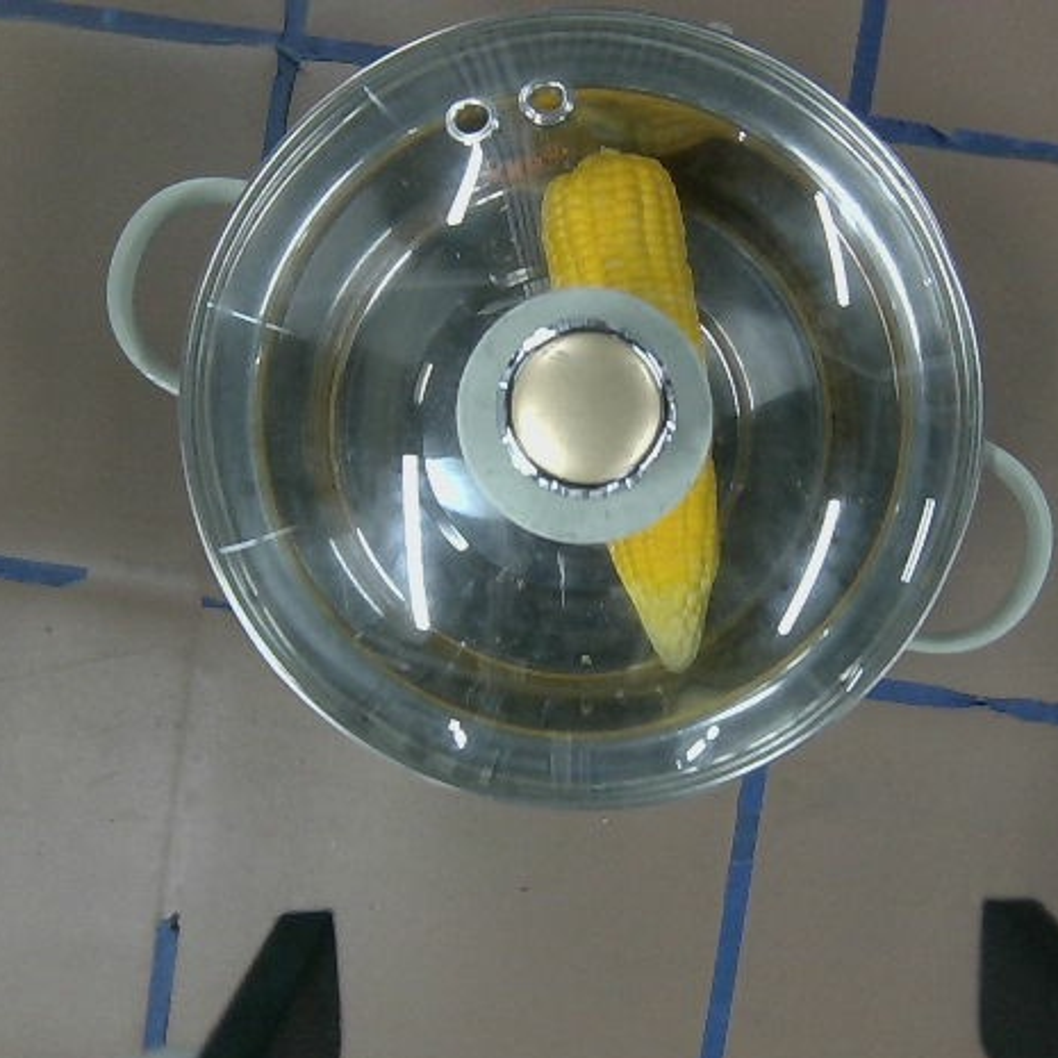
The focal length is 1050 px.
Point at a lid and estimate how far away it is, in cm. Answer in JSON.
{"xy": [581, 467], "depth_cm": 25.4}
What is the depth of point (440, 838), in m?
0.456
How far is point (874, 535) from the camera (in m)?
0.332
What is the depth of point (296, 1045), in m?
0.124
